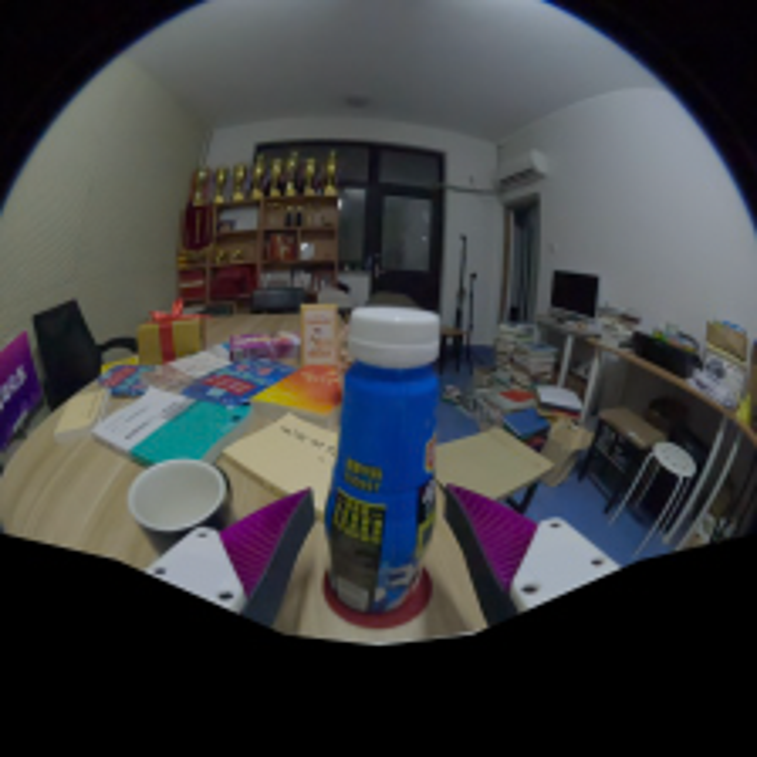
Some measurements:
check: width of the blue bottle < 0.025 m? Yes or no?

No

What's the depth of the monitor at (576, 295) in this frame?

2.015 m

Depth estimate for the blue bottle, please.

0.122 m

